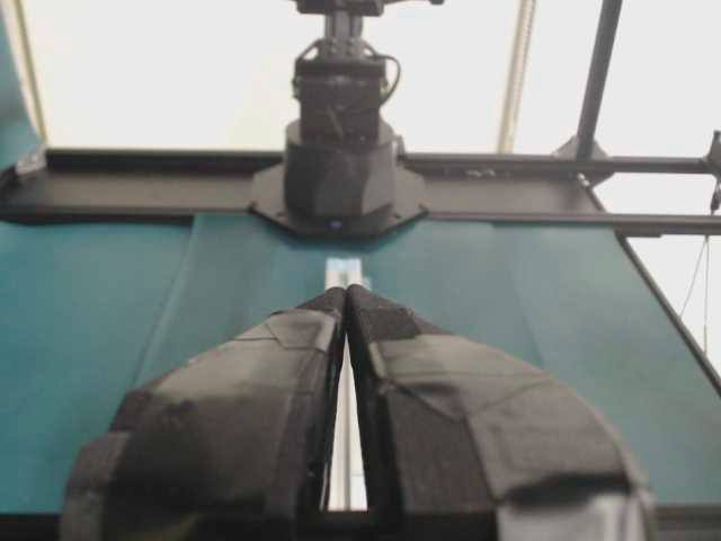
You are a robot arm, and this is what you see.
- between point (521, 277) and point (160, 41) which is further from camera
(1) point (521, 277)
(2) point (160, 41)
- 2
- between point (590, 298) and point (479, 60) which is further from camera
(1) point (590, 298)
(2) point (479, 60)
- 2
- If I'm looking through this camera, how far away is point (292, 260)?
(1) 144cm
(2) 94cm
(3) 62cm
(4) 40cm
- 3
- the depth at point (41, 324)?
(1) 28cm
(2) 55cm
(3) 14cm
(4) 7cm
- 2
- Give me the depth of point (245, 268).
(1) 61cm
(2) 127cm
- 1
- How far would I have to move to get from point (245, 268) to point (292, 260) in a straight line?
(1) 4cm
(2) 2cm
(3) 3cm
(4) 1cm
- 1
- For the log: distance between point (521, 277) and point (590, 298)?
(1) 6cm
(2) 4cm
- 1
